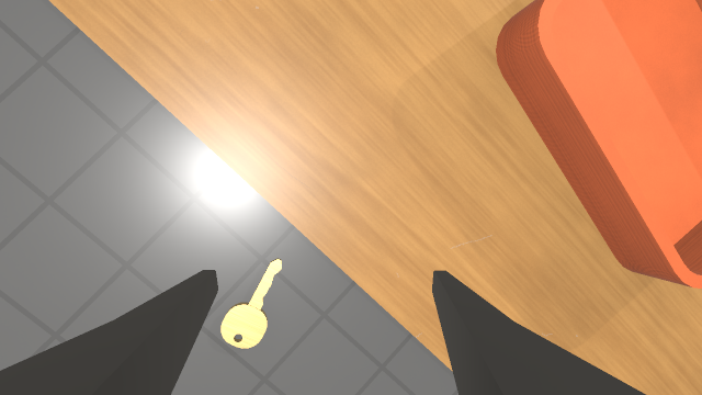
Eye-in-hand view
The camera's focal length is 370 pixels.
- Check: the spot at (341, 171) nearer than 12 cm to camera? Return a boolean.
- false
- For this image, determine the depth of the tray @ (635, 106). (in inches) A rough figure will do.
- ~8 in
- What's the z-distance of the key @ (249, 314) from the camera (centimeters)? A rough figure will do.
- ~17 cm
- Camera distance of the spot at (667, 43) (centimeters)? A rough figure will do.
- ~21 cm
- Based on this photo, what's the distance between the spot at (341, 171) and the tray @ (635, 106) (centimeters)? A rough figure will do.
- ~17 cm
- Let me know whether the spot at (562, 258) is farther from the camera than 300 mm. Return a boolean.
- false
